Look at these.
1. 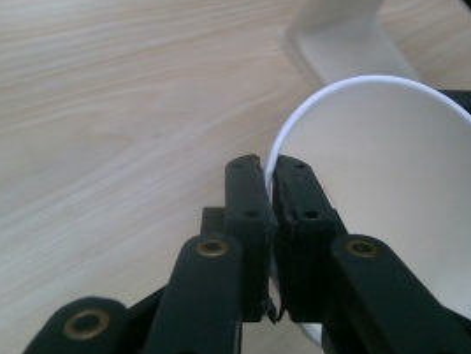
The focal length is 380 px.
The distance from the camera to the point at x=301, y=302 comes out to eighty-one millimetres.
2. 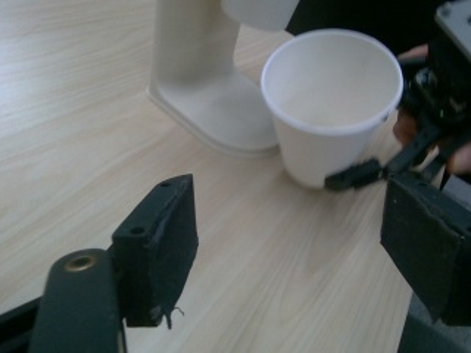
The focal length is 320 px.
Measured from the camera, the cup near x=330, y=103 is two hundred thirty-nine millimetres away.
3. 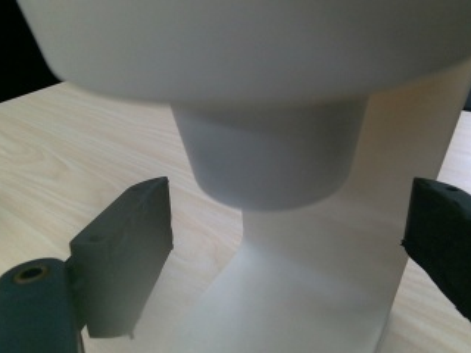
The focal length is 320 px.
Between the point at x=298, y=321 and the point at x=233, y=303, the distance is forty millimetres.
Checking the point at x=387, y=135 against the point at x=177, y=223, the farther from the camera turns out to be the point at x=177, y=223.
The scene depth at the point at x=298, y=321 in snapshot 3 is one hundred eighty millimetres.
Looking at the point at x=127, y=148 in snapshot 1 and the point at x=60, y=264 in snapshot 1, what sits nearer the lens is the point at x=60, y=264 in snapshot 1.
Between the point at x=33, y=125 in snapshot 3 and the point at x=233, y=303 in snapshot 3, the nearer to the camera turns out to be the point at x=233, y=303 in snapshot 3.
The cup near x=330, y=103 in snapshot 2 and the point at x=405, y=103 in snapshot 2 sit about fifty-eight millimetres from each other.
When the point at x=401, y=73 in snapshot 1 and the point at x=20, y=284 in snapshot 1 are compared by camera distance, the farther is the point at x=401, y=73 in snapshot 1.
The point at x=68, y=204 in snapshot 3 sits three hundred six millimetres from the camera.
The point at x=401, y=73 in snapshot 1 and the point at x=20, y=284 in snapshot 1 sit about three hundred eight millimetres from each other.
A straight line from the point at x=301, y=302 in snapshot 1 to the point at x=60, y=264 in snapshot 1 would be one hundred thirty-four millimetres long.
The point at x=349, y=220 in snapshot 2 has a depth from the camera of two hundred fifty-six millimetres.
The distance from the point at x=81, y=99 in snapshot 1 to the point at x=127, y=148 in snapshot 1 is thirty-eight millimetres.
